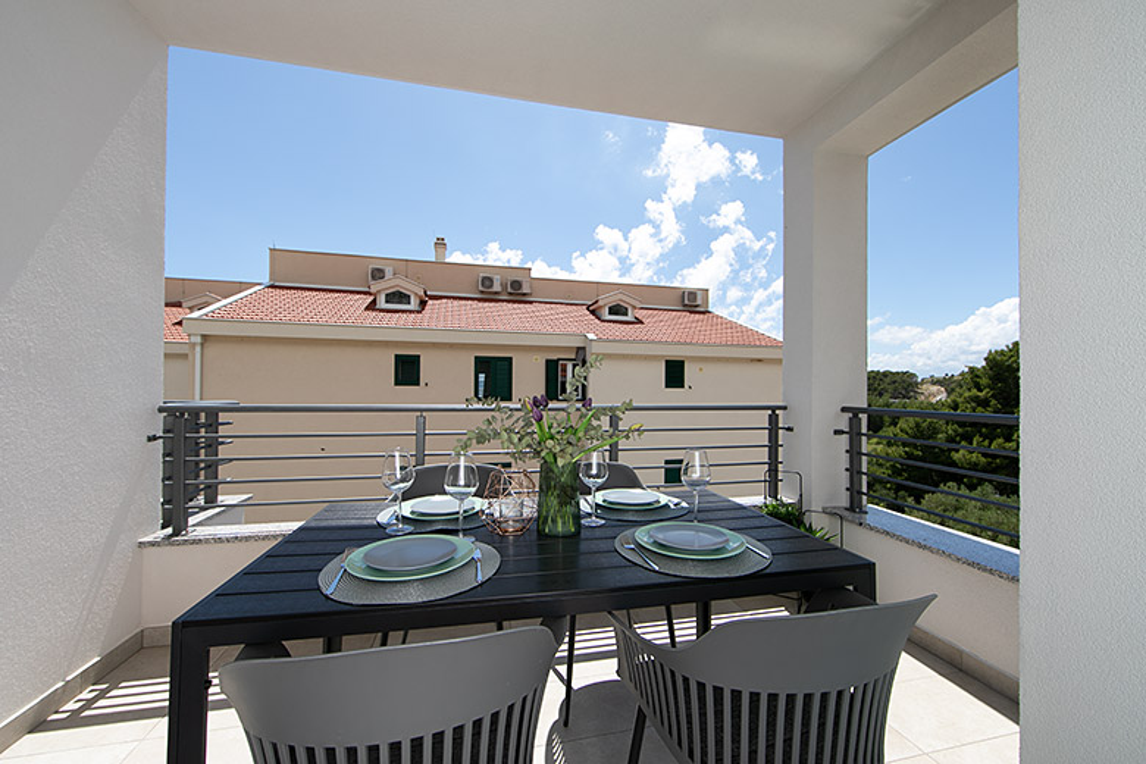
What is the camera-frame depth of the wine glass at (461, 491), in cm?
142.0
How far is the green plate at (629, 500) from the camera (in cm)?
182.3
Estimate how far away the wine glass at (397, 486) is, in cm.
149.2
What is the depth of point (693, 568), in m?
1.239
